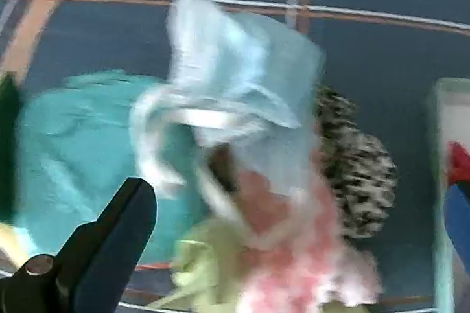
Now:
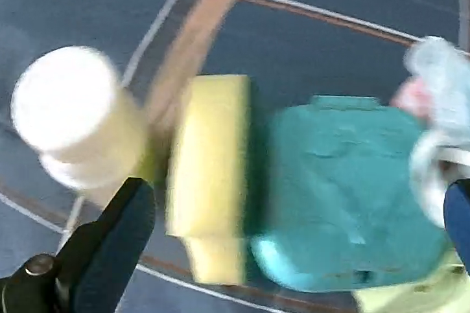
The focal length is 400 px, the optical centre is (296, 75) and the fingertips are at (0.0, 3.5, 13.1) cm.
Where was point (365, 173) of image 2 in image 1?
[93, 148]
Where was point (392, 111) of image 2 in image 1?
[140, 80]
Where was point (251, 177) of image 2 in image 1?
out of view
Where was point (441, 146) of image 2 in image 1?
[164, 107]
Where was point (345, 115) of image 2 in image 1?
[82, 91]
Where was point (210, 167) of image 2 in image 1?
out of view
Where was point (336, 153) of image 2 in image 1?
[66, 130]
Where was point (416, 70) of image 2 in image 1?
[174, 32]
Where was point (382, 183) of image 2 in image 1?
[110, 156]
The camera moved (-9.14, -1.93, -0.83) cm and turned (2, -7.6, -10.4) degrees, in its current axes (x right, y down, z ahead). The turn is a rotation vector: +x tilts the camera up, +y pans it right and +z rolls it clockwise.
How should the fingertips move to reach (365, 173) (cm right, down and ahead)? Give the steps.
Same point in image 1: (93, 148)
Lens distortion: too large to triangulate
Estimated depth ~ 15.6 cm
Right of the camera ~ 2.8 cm
Down from the camera ~ 4.0 cm
From the fingertips = (right, down, depth) - fingertips = (2.8, 4.0, 15.6) - (0.0, 3.5, 13.1) = (2.8, 0.5, 2.5) cm
Between the fingers? no
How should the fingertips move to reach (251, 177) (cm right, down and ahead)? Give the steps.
Same point in image 1: out of view, so can't triangulate
Estimated depth ~ 14.6 cm
Right of the camera = (x - centre x) * depth / focal length = (251 - 296) * 14.6 / 400 = -1.6 cm
Down from the camera = (y - centre y) * depth / focal length = (177 - 75) * 14.6 / 400 = 3.7 cm
From the fingertips = (right, down, depth) - fingertips = (-1.6, 3.7, 14.6) - (0.0, 3.5, 13.1) = (-1.6, 0.2, 1.5) cm
Between the fingers? maybe
